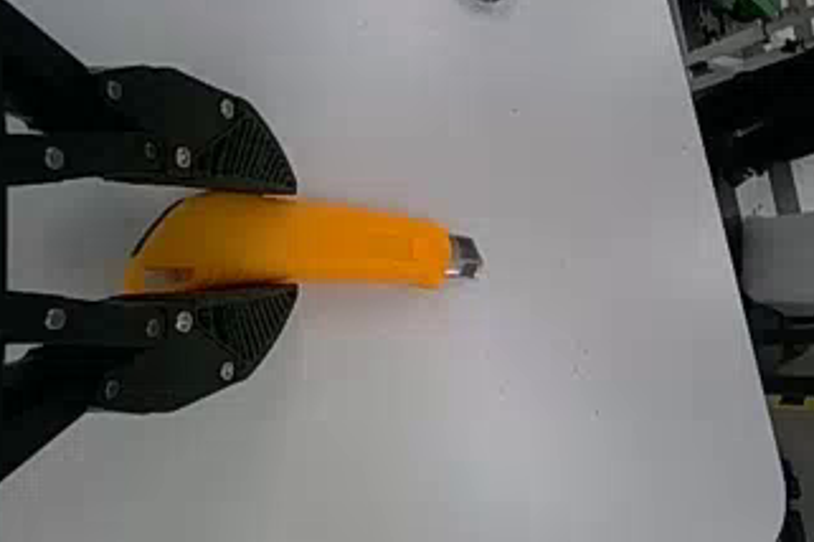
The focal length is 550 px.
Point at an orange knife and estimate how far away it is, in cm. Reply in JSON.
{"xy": [358, 241], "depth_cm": 21.1}
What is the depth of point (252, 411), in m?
0.192
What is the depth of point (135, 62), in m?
0.186
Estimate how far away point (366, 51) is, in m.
0.250
